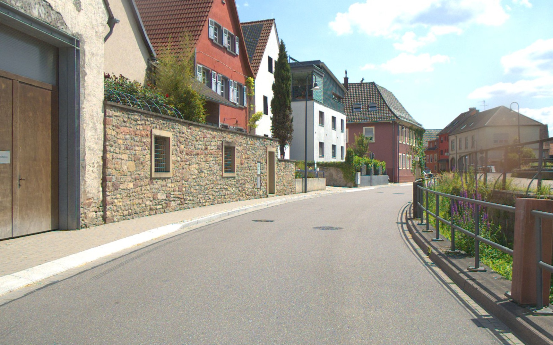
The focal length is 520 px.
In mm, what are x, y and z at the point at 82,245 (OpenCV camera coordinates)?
(-3689, 1328, 9906)

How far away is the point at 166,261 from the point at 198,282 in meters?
1.76

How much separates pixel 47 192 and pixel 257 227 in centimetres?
540

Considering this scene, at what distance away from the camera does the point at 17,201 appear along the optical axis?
10427mm

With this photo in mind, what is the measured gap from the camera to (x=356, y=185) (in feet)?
149

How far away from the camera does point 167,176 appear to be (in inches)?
647

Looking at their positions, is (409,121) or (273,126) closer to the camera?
(273,126)

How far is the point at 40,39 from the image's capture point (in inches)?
431

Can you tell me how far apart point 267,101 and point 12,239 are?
2527 cm

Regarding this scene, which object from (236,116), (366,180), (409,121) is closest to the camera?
(236,116)

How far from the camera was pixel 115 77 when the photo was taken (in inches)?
728

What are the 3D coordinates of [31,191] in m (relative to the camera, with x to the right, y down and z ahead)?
(-5.10, 0.37, 10.86)

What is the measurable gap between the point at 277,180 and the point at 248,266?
19.1m

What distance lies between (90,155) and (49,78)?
1951 millimetres

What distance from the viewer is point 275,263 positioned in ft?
29.1

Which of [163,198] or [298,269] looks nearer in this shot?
[298,269]

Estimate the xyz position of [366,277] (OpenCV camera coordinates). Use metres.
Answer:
(1.32, 1.48, 7.63)

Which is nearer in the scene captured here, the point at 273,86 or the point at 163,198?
the point at 163,198

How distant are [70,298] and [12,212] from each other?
4.95 metres

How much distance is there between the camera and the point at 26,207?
10.7m

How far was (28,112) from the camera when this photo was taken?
10858 mm

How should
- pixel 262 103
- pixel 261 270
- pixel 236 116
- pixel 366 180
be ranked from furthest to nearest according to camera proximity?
pixel 366 180, pixel 262 103, pixel 236 116, pixel 261 270

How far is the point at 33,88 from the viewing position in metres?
11.0
